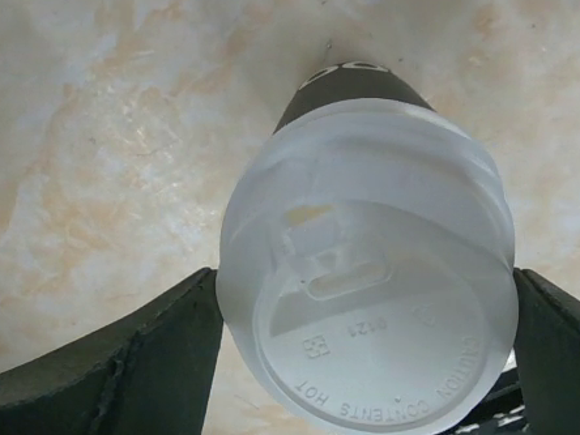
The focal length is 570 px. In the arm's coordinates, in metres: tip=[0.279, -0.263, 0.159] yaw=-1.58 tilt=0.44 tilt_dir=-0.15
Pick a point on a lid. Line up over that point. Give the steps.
Lid: at (367, 276)
Going straight down, the gripper lands at: (365, 283)
Error right in the picture ≈ 0.000 m
Error up in the picture ≈ 0.011 m
Picture right, in the arm's axes = (cos(yaw), sin(yaw)) = (cos(-1.58), sin(-1.58)) = (-0.009, -1.000)
Picture up, in the arm's axes = (-sin(yaw), cos(yaw)) = (1.000, -0.009)
Move = error right × picture right + error up × picture up = 0.000 × (-0.009, -1.000) + 0.011 × (1.000, -0.009) = (0.011, 0.000) m
New position = tip + move = (0.279, -0.263) + (0.011, 0.000) = (0.290, -0.263) m
Length of the move = √(0.011² + 0.000²) = 0.011 m
Lined up before the move (within 0.02 m)? 0.011 < 0.02, so yes
